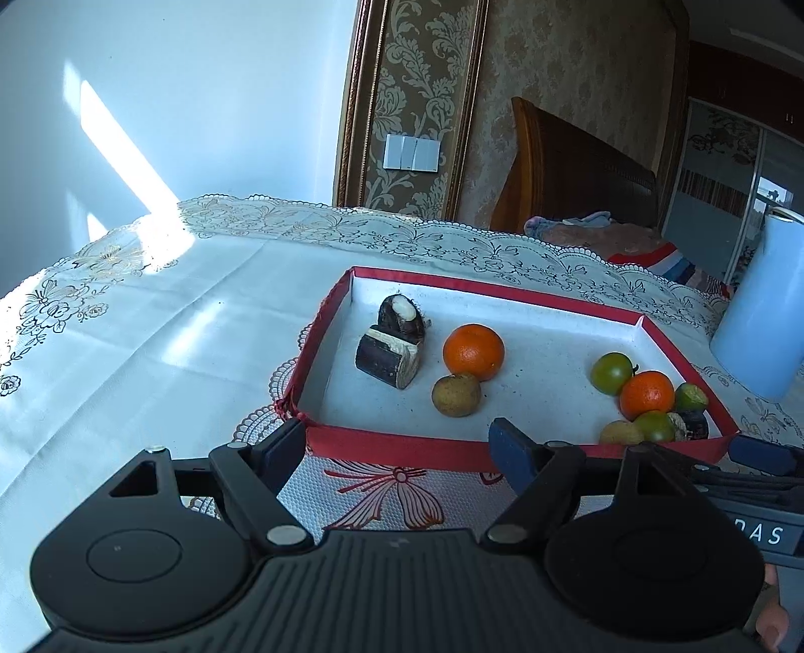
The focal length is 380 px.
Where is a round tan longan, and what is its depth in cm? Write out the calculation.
Pixel: (456, 395)
Edge pixels: (431, 396), (481, 396)
Apparent size = 481 - 431 = 50 px
Actual size ≈ 3.1 cm
Distance from the camera = focal length × actual size / apparent size = 380 × 3.1 / 50 = 23.6 cm
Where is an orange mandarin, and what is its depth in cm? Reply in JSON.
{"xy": [474, 350], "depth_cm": 25.2}
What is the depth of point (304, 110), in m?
0.72
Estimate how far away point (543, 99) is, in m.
1.15
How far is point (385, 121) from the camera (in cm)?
80.8
